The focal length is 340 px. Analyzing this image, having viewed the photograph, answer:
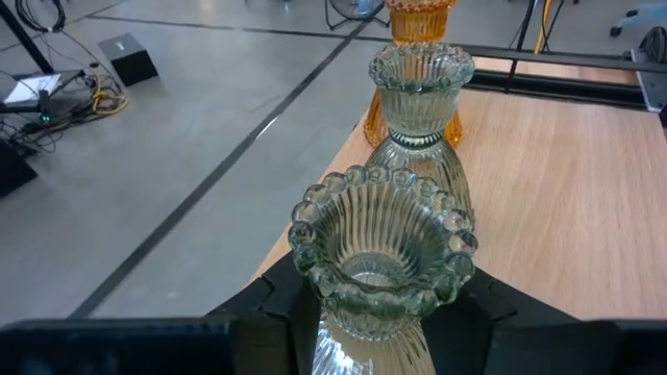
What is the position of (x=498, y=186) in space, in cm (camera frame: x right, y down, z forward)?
(19.3, -0.4, 39.9)

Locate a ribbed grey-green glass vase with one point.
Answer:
[380,259]

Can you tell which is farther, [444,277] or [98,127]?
[98,127]

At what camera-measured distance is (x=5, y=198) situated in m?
1.78

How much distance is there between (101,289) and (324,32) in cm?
250.0

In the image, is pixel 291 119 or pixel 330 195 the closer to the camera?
pixel 330 195

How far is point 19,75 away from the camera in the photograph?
246.5 cm

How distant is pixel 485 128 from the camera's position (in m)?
0.48

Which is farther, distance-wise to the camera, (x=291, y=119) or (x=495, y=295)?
(x=291, y=119)

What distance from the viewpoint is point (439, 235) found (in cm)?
8.0

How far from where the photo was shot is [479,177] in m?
0.41

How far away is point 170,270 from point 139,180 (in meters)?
0.67

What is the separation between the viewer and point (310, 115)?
2038 millimetres

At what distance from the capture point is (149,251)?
1.44m

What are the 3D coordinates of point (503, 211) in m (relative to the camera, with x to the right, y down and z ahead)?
(0.186, 0.024, 0.374)

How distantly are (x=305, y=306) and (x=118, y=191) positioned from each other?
6.578 feet

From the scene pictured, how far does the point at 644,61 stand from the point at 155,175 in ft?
6.32

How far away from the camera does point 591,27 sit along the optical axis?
2594mm
